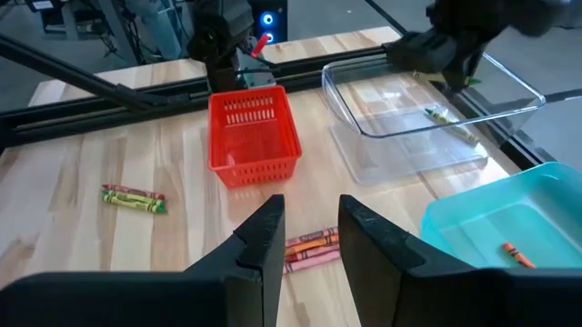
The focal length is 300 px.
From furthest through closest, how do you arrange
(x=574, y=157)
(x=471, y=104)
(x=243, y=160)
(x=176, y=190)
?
(x=574, y=157) → (x=471, y=104) → (x=243, y=160) → (x=176, y=190)

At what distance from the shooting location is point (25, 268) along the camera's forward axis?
12.88 inches

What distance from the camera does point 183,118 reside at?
49.7cm

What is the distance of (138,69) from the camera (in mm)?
605

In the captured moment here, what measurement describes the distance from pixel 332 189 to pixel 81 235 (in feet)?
1.034

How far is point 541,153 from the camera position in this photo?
0.404m

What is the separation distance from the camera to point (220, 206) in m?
0.376

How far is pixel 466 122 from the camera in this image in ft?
1.059

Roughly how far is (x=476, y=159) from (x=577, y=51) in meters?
2.704

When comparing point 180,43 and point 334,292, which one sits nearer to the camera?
point 334,292

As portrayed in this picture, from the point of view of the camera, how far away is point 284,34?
1.871 meters

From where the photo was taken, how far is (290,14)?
2705mm

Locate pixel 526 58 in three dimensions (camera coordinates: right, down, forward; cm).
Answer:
(174.5, -75.0, 214.4)

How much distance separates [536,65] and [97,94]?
2682 mm

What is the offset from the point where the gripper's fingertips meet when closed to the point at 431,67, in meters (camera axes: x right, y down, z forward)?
(0.117, -0.102, 0.153)

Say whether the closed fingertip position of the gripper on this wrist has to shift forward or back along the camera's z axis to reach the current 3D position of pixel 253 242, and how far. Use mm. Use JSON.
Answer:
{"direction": "back", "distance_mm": 40}

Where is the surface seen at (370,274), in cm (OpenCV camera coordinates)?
(2.1, 3.0, 7.6)

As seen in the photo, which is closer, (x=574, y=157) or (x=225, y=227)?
(x=225, y=227)

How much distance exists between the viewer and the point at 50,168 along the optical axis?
428mm

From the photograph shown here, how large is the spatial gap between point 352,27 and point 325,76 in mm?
2398

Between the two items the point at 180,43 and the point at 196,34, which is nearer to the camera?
the point at 196,34

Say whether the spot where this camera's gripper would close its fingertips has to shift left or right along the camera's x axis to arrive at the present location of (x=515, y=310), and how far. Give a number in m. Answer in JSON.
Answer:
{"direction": "right", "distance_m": 0.017}

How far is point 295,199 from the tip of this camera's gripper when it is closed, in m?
0.272

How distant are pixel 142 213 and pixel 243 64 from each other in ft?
0.948

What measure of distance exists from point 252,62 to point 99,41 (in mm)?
1655

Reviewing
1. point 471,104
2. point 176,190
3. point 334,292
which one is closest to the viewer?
point 334,292

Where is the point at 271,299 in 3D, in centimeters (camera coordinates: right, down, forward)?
(-0.4, 3.3, 7.0)
